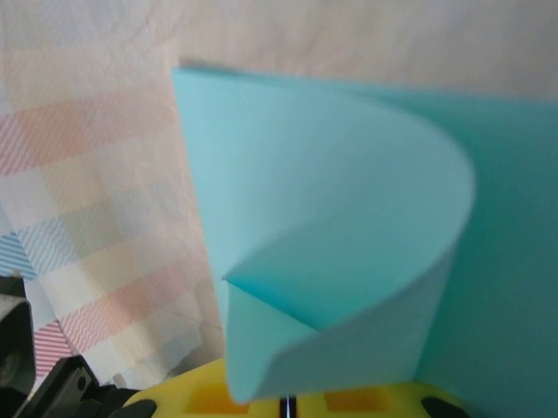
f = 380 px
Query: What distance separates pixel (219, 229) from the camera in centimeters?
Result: 9.9 centimeters.
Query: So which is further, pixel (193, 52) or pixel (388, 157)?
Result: Pixel (193, 52).
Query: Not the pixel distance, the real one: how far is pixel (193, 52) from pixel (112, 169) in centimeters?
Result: 8.0 centimeters.
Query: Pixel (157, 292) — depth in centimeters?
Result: 16.2 centimeters.
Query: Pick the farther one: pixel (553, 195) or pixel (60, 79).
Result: Pixel (60, 79).
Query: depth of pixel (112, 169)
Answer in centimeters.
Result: 14.3 centimeters.
